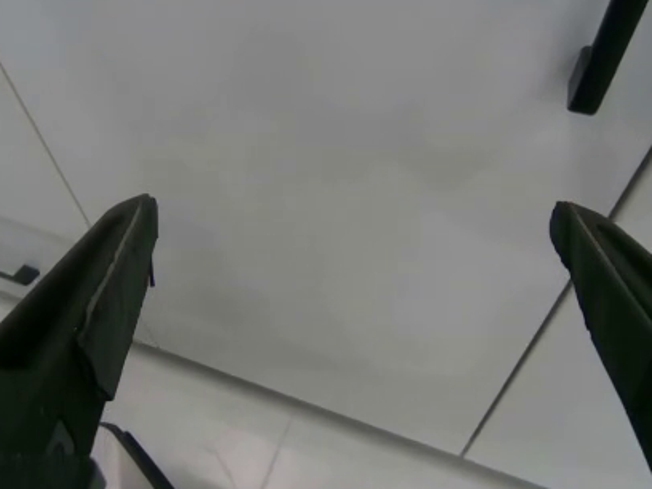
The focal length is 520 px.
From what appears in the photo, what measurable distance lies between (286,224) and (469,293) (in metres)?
0.136

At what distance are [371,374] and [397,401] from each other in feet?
0.172

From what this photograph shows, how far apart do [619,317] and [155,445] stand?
720 millimetres

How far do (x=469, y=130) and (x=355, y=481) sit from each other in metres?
0.539

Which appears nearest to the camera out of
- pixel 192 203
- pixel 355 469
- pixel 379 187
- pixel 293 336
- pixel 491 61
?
pixel 491 61

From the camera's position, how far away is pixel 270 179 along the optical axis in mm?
343

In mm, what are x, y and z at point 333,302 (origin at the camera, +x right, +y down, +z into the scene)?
(5, 48, 439)

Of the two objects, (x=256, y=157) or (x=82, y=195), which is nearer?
(x=256, y=157)

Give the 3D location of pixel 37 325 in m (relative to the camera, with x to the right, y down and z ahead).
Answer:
(-0.046, 0.013, 0.082)

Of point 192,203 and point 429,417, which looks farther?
point 429,417

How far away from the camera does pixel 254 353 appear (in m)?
0.587

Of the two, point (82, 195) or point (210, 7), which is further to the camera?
point (82, 195)

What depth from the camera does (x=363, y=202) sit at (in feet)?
1.083

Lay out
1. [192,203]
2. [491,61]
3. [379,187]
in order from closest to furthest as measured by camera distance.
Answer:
[491,61], [379,187], [192,203]

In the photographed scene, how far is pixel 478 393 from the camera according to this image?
473 mm

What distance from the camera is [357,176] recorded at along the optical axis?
0.316 meters

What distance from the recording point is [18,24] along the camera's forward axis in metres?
0.307

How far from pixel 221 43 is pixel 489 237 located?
18.9cm

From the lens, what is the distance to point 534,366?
41.0 cm

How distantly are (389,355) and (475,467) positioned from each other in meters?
0.292

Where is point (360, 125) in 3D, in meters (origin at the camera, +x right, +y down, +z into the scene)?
(0.018, -0.065, 0.283)

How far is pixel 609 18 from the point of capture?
0.616ft

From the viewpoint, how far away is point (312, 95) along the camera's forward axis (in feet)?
0.912
